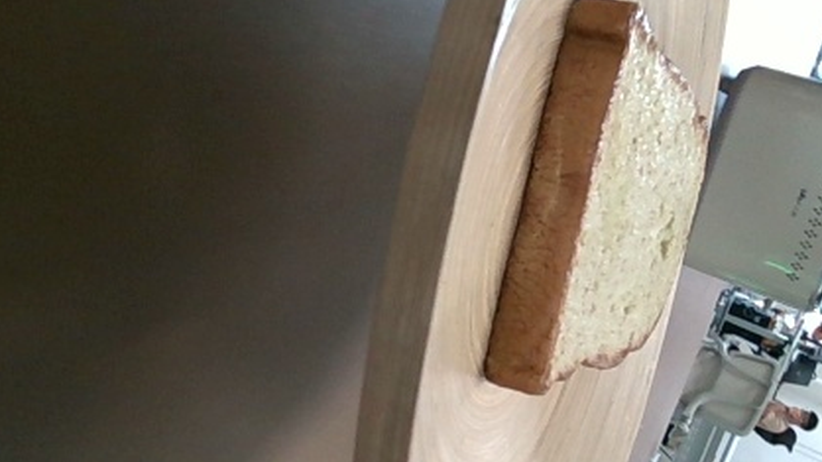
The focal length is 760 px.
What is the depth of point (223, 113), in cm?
24.9
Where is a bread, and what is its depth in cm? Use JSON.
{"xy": [610, 197], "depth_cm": 19.6}
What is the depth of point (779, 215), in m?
0.831
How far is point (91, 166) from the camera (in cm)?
21.4
